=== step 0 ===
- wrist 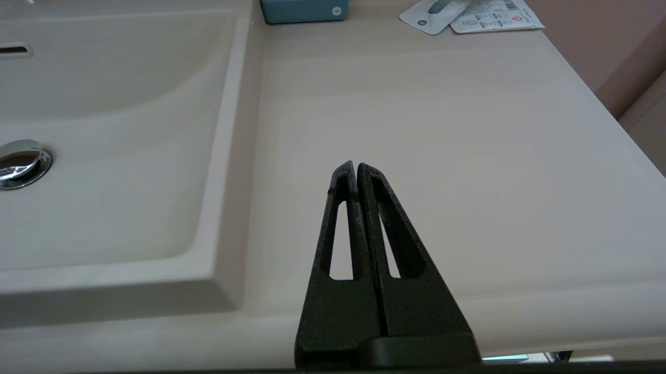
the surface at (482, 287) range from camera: 24.5 cm
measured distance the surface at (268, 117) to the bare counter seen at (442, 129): 18.3 cm
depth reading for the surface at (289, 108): 36.3 cm
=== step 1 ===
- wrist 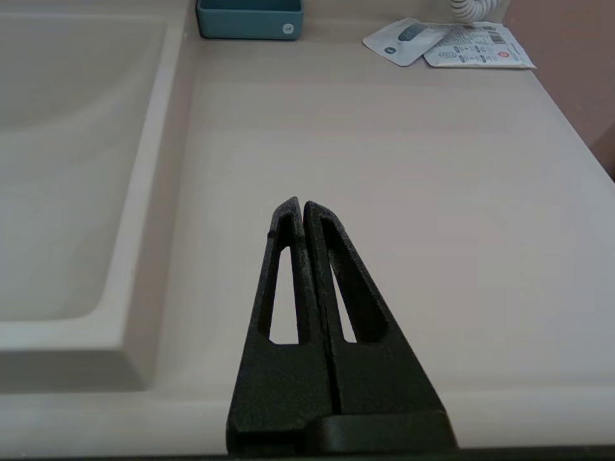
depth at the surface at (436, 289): 29.1 cm
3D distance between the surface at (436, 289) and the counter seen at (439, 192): 9.3 cm
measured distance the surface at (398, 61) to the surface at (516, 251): 25.4 cm
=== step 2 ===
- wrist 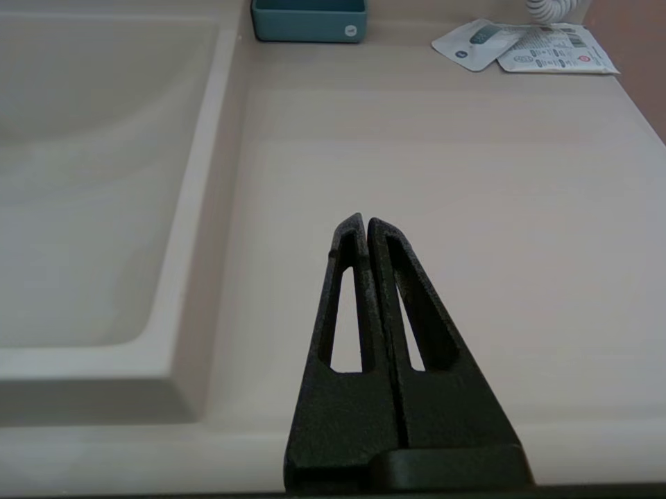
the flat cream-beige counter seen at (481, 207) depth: 33.6 cm
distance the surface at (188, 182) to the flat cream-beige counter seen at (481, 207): 21.2 cm
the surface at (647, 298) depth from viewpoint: 28.9 cm
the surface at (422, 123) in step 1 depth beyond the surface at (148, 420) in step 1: 17.7 cm
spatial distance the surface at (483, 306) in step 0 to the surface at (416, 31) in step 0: 36.1 cm
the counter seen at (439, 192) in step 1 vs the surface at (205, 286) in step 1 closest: the surface at (205, 286) in step 1
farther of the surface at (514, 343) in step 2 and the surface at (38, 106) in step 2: the surface at (38, 106) in step 2
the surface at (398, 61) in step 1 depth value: 45.9 cm
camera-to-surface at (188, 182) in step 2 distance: 27.9 cm
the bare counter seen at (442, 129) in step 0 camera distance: 33.9 cm
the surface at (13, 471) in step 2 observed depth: 22.3 cm
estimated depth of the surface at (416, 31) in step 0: 44.1 cm
